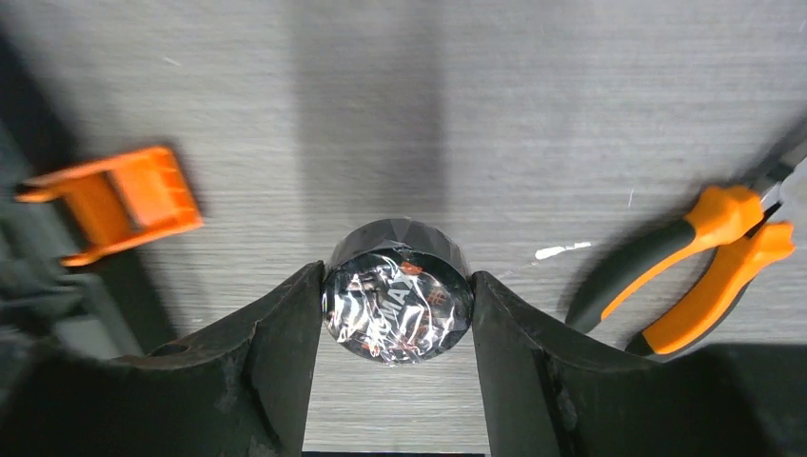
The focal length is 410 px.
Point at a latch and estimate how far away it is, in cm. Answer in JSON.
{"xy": [114, 202], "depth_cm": 16.9}
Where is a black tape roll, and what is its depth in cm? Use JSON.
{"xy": [397, 300], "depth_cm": 13.1}
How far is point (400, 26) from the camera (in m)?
0.150
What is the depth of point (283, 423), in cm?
9.7
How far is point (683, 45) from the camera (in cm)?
15.2
